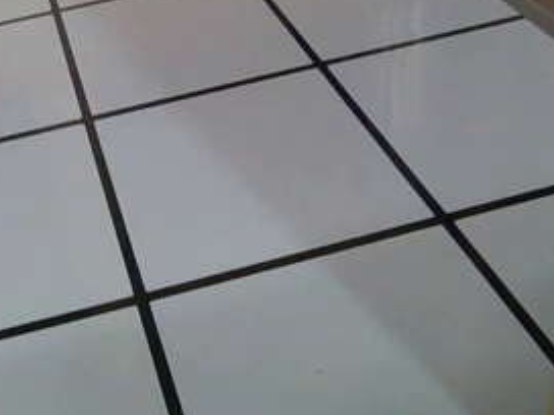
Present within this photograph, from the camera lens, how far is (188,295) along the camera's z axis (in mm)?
250

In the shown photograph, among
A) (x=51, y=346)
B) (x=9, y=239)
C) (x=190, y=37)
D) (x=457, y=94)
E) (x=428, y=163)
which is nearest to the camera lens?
(x=51, y=346)

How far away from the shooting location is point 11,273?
0.256 meters

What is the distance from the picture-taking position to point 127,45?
0.360 m

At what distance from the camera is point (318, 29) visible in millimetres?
364

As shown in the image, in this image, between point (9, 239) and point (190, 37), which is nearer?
point (9, 239)

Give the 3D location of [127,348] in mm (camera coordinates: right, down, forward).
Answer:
(-43, 41, 235)

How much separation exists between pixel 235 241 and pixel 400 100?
0.320ft

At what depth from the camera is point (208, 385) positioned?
22.6 centimetres

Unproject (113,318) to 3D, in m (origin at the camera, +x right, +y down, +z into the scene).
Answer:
(-0.049, 0.033, 0.243)

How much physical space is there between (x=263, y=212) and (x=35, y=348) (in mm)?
88

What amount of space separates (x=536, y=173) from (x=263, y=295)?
0.105 metres

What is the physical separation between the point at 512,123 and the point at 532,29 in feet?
0.227

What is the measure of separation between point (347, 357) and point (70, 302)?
0.084 metres

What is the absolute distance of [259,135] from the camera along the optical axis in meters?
0.308

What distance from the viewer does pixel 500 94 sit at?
0.322 meters

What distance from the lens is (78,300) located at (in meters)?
0.248

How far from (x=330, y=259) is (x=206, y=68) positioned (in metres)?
0.122

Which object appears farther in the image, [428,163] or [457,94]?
[457,94]

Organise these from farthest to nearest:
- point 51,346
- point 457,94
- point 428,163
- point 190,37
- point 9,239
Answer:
point 190,37 → point 457,94 → point 428,163 → point 9,239 → point 51,346

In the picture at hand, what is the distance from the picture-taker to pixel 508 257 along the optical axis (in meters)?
0.260

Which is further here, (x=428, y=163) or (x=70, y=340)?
(x=428, y=163)

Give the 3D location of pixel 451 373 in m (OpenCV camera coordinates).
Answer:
(0.044, 0.043, 0.229)
